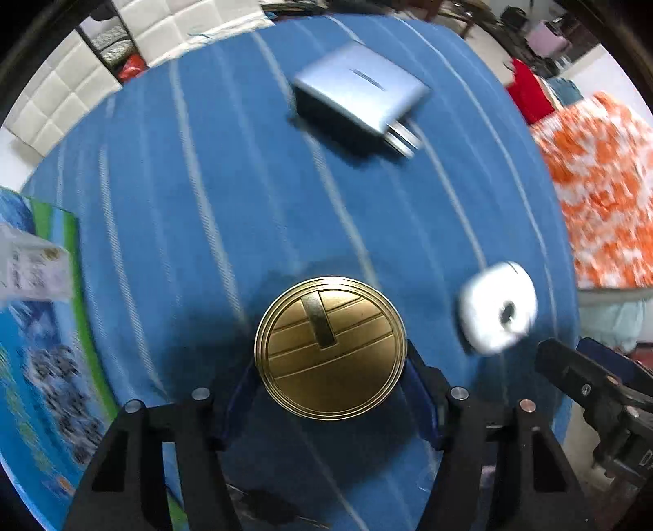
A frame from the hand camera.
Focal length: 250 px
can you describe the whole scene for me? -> a black gripper is holding a round gold-coloured object over a surface covered in blue cloth with pale stripes. a silver and black plug-in charger and a small white rounded item are also on the cloth, with a colourful blue and green package at the left. around the edges there's some orange and white patterned fabric and a bit of background clutter.
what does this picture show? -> it shows a black gripper with a round gold-coloured object between its fingers, above a blue striped cloth with a few small items on it.
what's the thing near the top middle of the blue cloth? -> it's a silver and black charger with metal plug prongs.
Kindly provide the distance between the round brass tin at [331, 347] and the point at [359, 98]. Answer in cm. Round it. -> 12 centimeters
